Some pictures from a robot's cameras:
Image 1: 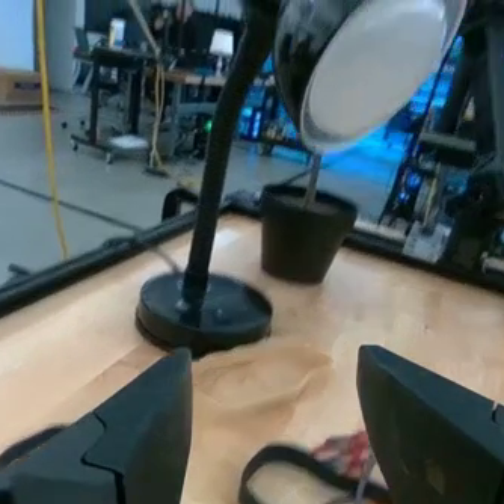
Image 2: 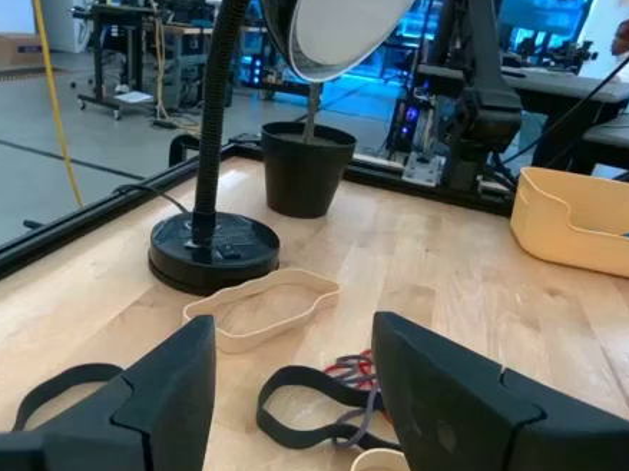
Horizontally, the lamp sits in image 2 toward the left.
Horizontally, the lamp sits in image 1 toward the right.
